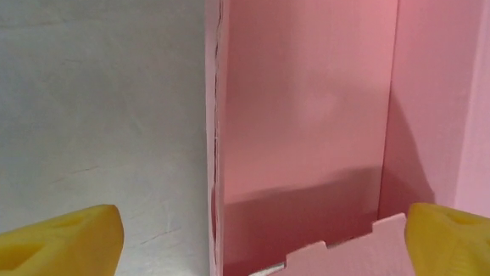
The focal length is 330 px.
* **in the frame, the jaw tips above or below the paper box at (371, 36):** below
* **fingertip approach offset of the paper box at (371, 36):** 0.088 m
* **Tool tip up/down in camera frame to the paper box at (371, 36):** up
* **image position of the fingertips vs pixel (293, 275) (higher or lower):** higher
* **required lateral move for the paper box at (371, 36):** right
